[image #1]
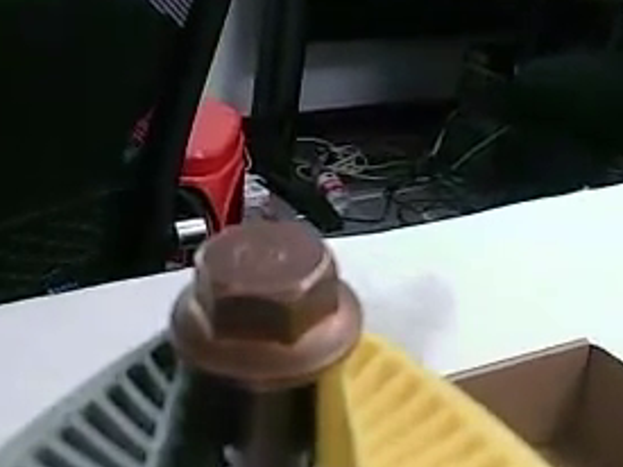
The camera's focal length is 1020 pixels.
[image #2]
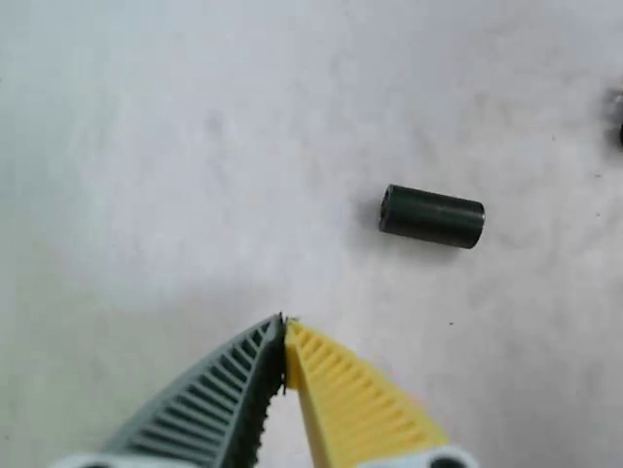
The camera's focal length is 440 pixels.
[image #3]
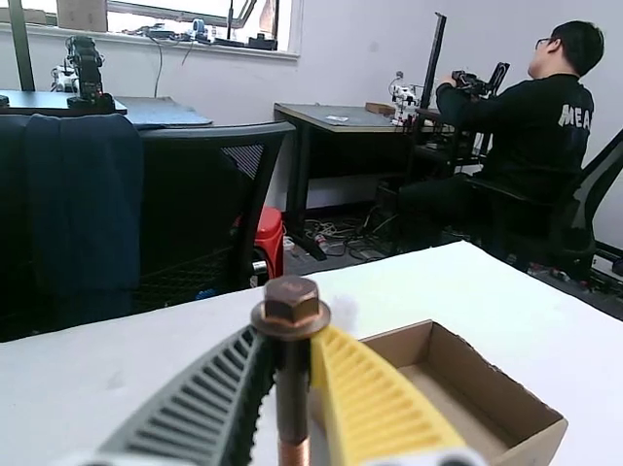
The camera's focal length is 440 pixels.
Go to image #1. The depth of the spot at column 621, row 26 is 173.1 centimeters.
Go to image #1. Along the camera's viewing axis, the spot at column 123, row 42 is 65.2 centimeters out.
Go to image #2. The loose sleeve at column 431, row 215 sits 15.1 centimeters from the camera.
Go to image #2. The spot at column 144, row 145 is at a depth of 16.8 centimeters.
